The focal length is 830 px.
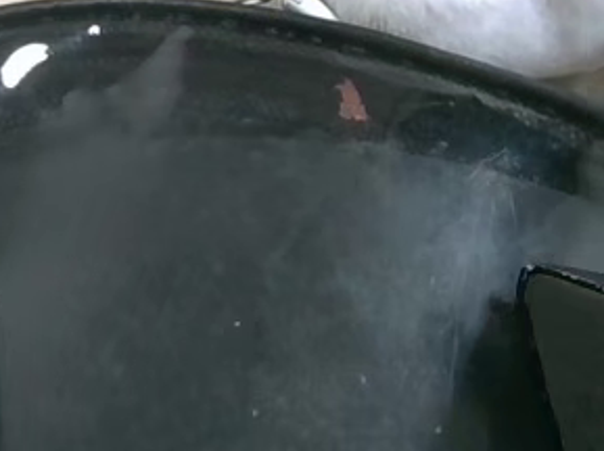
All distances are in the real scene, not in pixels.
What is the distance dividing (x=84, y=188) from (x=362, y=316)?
1.67 inches

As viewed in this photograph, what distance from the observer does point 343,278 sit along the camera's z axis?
0.111 metres

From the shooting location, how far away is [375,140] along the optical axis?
0.121 metres

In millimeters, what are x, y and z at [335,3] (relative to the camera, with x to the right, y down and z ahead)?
(5, -33, 123)

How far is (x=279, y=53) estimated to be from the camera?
121mm

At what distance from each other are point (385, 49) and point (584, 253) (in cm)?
3.9

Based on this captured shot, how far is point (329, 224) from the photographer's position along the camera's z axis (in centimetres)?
11.5

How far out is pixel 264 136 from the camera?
4.75 inches

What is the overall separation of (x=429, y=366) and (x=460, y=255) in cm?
1.7

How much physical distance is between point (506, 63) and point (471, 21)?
0.037 ft

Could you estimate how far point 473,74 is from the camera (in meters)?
0.119

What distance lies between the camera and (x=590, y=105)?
0.397ft

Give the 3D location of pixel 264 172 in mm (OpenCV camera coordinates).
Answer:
(-6, -8, 118)

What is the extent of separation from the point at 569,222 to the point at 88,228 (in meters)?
0.066

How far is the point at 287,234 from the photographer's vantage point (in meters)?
0.114

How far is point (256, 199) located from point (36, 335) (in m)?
0.035

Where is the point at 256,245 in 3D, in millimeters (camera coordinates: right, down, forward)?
(-6, 3, 113)

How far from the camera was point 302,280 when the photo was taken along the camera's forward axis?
4.35 inches
